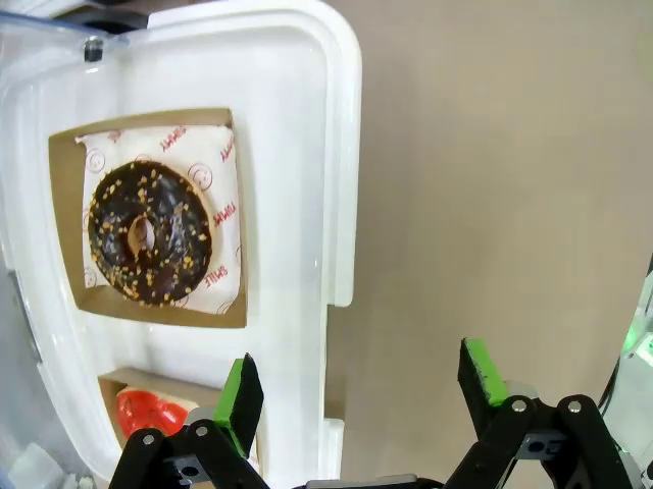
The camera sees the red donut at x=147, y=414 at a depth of 25.5 centimetres.
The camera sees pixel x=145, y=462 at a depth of 8.0 centimetres.
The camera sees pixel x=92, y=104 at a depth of 21.4 centimetres.
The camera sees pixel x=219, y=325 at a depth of 22.5 centimetres.
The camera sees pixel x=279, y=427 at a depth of 28.6 centimetres.
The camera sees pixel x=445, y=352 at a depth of 25.6 centimetres.
